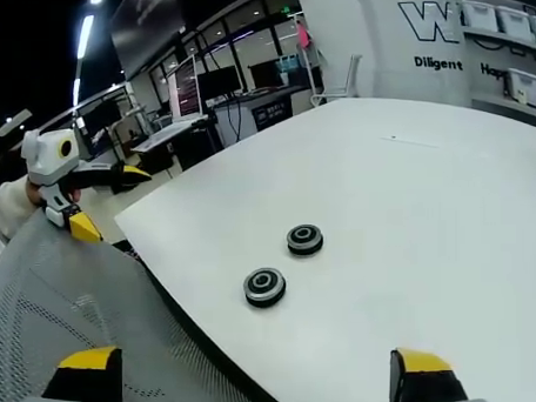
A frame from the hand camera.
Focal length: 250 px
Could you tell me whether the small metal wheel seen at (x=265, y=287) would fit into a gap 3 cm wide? No.
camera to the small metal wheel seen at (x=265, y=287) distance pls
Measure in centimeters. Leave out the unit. 24.5
